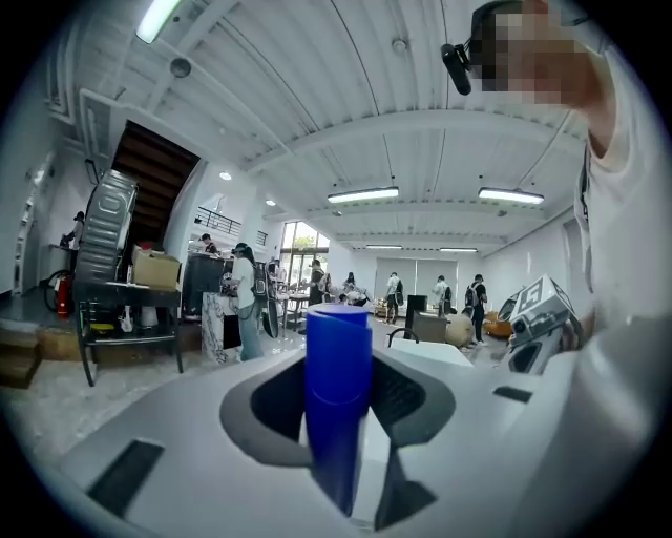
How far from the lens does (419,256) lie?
15.346 feet

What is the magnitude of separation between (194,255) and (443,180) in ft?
13.070

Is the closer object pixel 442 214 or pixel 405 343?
pixel 405 343

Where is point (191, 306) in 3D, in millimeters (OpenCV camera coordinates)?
(-2046, 530, 1781)

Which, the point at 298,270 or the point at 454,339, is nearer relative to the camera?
the point at 454,339

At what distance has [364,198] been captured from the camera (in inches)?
95.20

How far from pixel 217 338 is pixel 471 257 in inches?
254.95

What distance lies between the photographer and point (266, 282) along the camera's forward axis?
5.593ft

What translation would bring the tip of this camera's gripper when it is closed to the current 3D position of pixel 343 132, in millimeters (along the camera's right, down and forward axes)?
(91, -1549, 1311)

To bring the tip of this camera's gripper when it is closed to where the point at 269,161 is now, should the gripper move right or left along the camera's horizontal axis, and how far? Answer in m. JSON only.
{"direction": "left", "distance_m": 0.934}

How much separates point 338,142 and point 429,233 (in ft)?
12.849

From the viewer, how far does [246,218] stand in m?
2.360

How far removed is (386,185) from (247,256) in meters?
2.486

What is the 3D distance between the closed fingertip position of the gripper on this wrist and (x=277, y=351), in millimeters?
2547

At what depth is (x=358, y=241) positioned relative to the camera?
15.744 feet

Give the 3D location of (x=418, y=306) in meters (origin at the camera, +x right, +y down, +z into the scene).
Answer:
(1.858, 0.826, 3.243)

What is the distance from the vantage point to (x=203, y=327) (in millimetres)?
1652

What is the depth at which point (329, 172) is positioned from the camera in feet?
7.811

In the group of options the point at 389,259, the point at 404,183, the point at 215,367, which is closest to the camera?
the point at 215,367

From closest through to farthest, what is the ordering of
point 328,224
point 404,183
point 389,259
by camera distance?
point 404,183 → point 328,224 → point 389,259

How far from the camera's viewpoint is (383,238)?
4.733 m

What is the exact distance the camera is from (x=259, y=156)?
200.5 centimetres

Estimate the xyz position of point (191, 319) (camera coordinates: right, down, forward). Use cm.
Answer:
(-203.6, 72.3, 174.4)

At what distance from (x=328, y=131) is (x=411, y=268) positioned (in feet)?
14.534

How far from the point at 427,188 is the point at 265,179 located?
9.447ft

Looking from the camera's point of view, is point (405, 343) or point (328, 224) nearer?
point (405, 343)

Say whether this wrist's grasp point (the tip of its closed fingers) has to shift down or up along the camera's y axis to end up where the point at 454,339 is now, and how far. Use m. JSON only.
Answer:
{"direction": "down", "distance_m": 1.267}
